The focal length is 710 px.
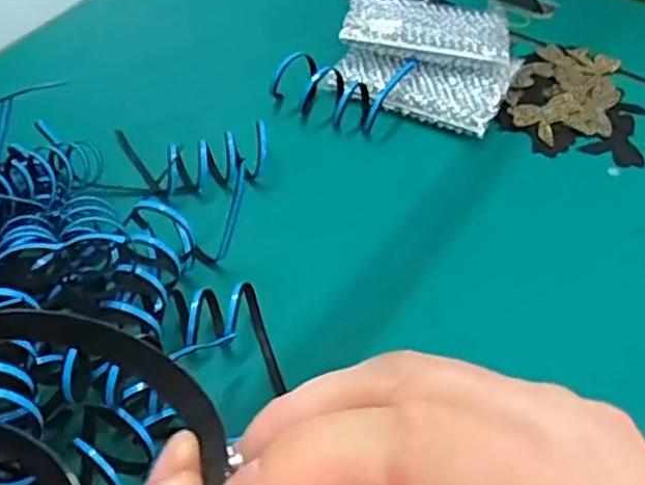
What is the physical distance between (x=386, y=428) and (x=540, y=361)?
26.68 inches

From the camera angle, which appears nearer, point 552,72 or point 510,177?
point 510,177

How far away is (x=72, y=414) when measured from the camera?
606 millimetres

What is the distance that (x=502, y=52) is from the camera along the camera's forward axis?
85.2cm

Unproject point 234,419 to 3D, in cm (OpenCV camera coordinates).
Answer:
(-7.8, 15.7, 63.1)

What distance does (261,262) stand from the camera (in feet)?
2.49

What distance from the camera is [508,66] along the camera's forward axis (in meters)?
0.86

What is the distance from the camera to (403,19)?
2.913ft

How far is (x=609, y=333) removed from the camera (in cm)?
74.5

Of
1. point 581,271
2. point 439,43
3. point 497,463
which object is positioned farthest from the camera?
point 439,43

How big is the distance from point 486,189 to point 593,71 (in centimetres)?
24.9

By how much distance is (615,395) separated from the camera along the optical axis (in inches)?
28.00

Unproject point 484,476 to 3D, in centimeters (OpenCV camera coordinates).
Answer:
(2.7, 3.9, 11.8)

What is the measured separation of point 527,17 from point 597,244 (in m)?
0.43

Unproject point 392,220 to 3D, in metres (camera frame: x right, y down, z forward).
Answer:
(0.080, -0.025, 0.807)

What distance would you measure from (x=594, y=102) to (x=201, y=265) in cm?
52.4

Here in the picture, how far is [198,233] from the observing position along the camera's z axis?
2.525ft

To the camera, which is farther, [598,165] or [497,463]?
[598,165]

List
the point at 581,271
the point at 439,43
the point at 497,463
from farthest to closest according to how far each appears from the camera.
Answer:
1. the point at 439,43
2. the point at 581,271
3. the point at 497,463

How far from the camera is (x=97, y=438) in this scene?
59.9cm

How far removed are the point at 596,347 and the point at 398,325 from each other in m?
0.21

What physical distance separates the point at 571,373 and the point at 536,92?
1.160ft
